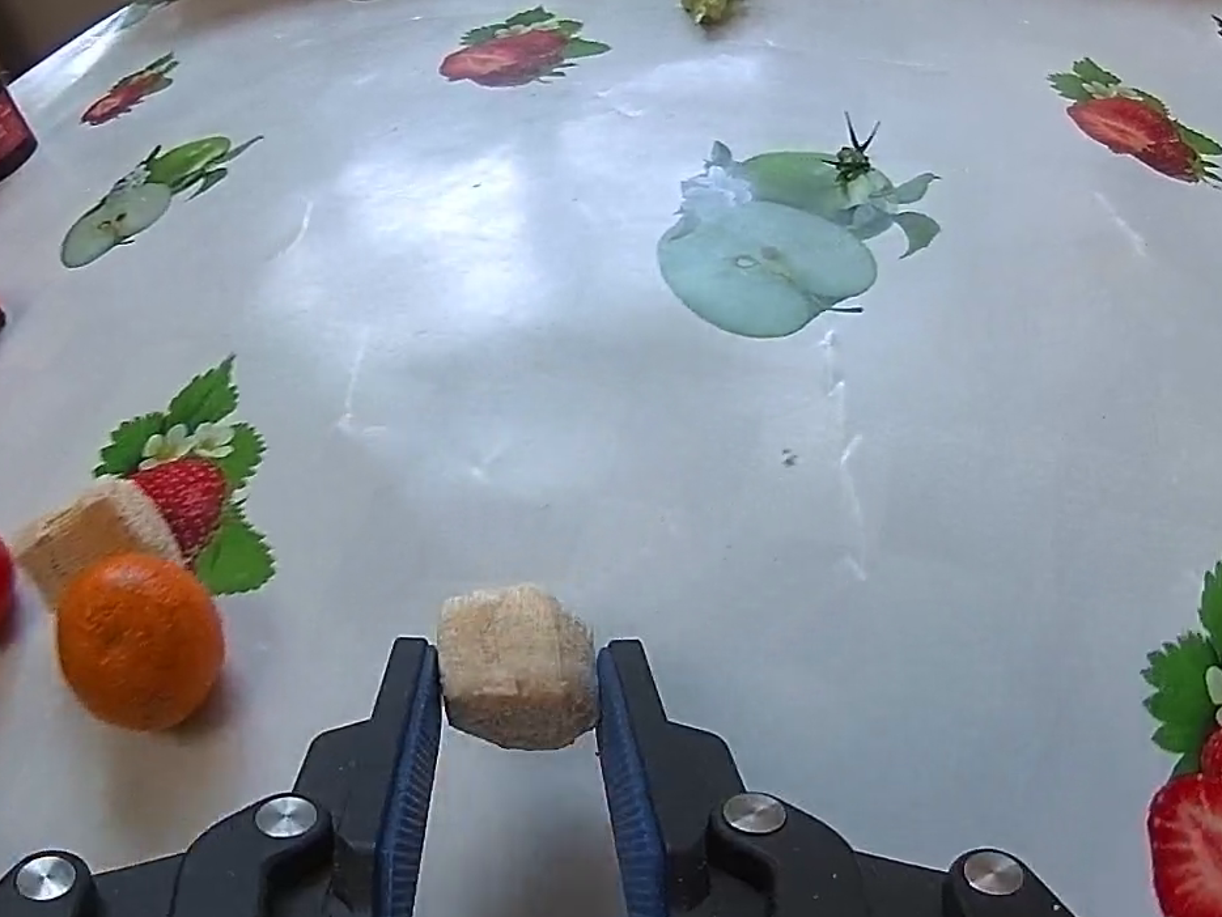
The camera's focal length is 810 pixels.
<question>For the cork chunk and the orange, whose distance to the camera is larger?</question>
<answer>The orange is further away.</answer>
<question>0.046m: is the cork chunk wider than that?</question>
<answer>no</answer>
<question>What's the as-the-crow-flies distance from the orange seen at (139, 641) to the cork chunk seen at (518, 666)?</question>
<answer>Looks like 0.078m.</answer>
